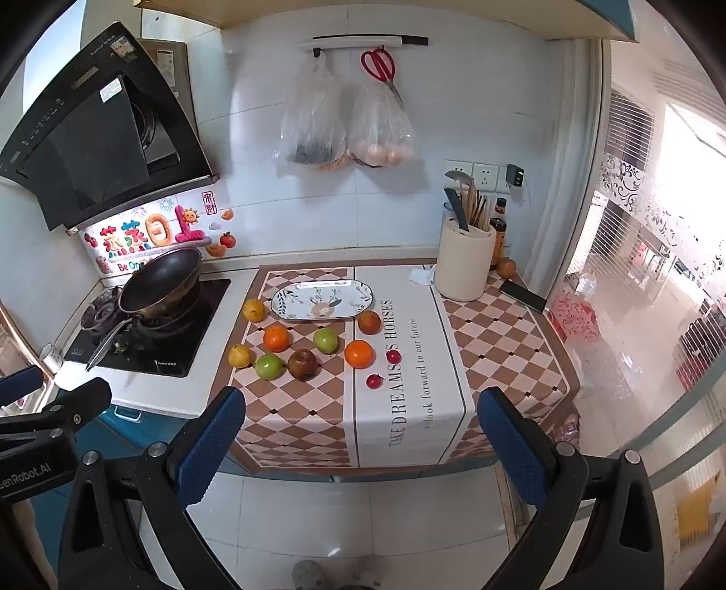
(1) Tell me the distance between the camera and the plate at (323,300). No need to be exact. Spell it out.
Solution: eighty centimetres
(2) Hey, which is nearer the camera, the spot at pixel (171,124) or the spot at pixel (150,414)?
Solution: the spot at pixel (171,124)
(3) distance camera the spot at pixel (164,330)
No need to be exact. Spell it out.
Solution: seventy centimetres
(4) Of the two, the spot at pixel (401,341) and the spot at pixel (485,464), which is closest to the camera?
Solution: the spot at pixel (401,341)
